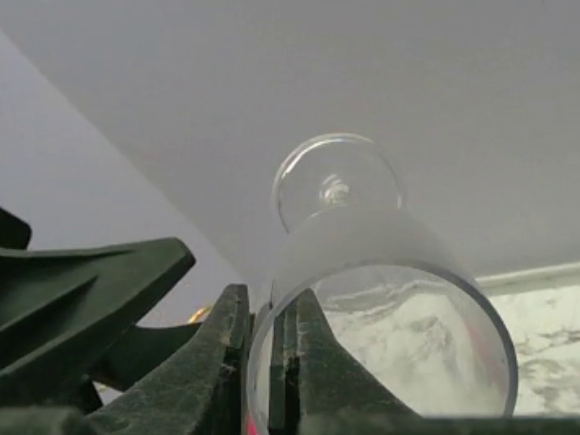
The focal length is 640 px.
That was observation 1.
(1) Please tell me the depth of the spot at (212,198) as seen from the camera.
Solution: About 100 centimetres
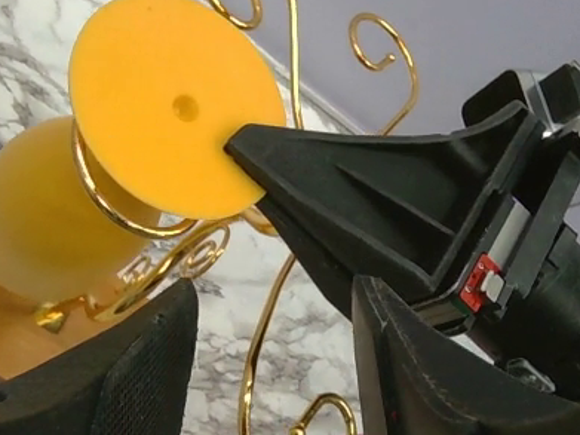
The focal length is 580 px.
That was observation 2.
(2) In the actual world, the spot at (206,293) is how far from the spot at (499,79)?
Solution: About 40 centimetres
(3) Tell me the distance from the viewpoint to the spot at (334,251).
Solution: About 19 centimetres
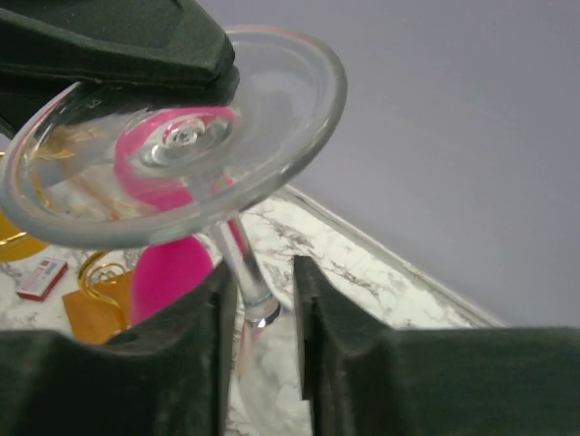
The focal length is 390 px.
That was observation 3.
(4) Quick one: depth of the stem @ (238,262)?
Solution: About 13 centimetres
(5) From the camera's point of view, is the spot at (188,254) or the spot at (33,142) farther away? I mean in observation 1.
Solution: The spot at (33,142)
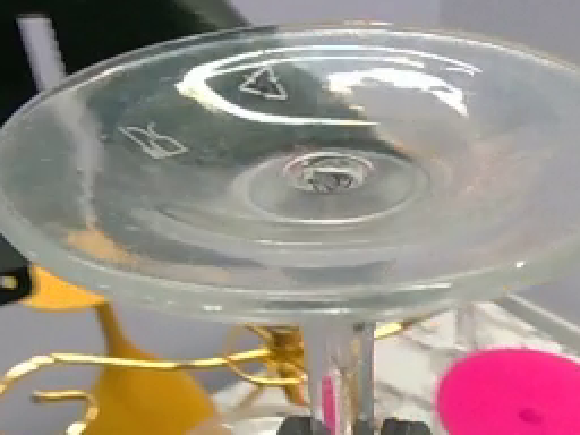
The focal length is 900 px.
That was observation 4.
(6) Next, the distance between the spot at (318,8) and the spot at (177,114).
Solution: About 75 centimetres
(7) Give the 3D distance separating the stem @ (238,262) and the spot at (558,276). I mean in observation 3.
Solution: About 59 centimetres
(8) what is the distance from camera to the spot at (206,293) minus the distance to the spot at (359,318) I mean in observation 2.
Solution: About 47 centimetres
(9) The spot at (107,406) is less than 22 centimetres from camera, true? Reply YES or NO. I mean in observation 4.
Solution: NO
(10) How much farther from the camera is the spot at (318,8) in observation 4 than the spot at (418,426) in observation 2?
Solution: 79 centimetres
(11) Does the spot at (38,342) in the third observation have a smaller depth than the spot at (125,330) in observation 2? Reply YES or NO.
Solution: YES
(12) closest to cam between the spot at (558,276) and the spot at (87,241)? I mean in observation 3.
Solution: The spot at (87,241)
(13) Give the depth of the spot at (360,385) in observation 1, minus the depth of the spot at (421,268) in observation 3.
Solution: -62 centimetres
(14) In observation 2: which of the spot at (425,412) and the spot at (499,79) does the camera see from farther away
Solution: The spot at (499,79)
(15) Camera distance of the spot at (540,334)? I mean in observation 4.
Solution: About 90 centimetres
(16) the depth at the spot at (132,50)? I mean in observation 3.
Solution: About 9 centimetres
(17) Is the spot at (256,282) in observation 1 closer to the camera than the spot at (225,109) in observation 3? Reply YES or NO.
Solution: NO
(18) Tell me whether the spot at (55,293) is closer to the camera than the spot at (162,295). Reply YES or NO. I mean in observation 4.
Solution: NO
